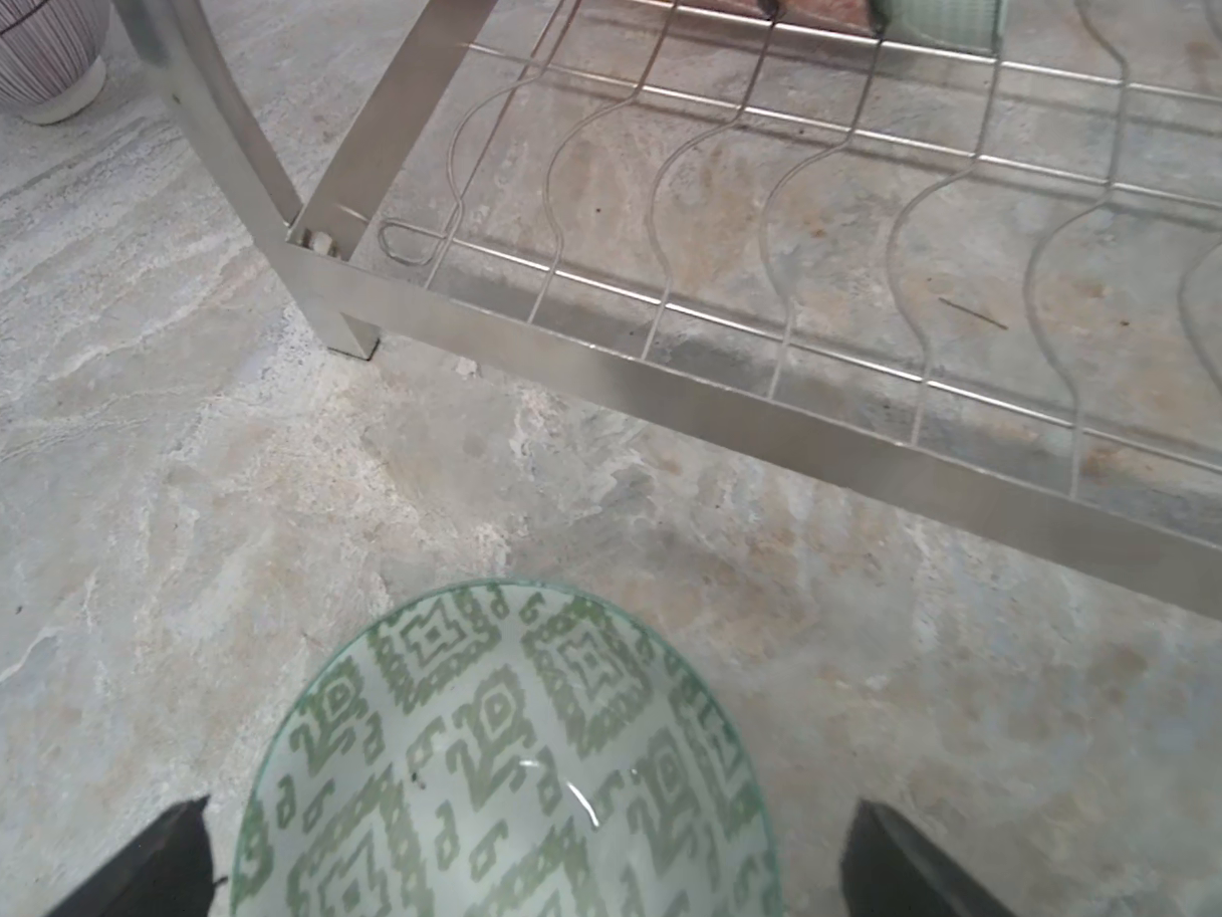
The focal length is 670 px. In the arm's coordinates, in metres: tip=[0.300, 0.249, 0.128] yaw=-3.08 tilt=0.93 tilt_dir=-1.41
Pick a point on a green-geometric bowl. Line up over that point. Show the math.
Green-geometric bowl: pixel (505, 826)
Where the gripper would land: (574, 823)
Error right in the image ≈ -0.021 m
Error up in the image ≈ -0.001 m
Image right, in the arm's axes = (cos(yaw), sin(yaw)) = (cos(-3.08), sin(-3.08)) = (-0.998, -0.062)
Image up, in the arm's axes = (-sin(yaw), cos(yaw)) = (0.062, -0.998)
Move = error right · image right + error up · image up = -0.021 · (-0.998, -0.062) + (-0.001) · (0.062, -0.998) = (0.021, 0.002) m
New position = tip + move = (0.300, 0.249) + (0.021, 0.002) = (0.321, 0.251) m
Distance to move = √(0.021² + 0.002²) = 0.021 m
Lined up before the move (within 0.02 m)? 0.021 ≥ 0.02, so no
